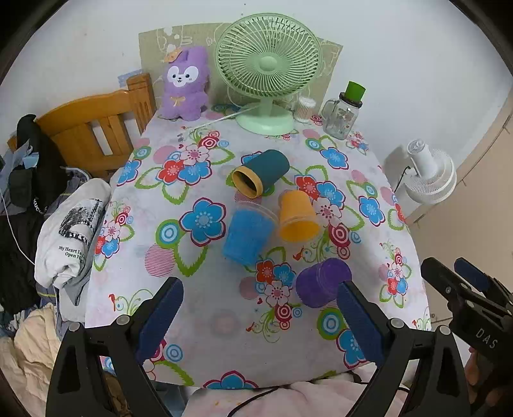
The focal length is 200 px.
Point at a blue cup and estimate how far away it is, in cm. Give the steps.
Pixel: (248, 235)
Edges: (230, 224), (266, 243)
Size in the image = √((266 − 230)² + (243 − 224)²) = 41 px
True size ≈ 6.1 cm
Depth = focal length × true size ÷ size in the image = 200 × 6.1 ÷ 41 = 29.8 cm
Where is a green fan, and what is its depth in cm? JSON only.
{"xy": [267, 69], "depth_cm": 29.6}
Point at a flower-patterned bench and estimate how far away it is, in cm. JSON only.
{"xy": [199, 288], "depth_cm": 28.5}
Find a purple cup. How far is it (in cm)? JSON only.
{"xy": [322, 282], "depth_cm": 23.6}
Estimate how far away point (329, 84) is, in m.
0.500
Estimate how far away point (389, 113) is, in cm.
56.5
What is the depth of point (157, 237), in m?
0.315
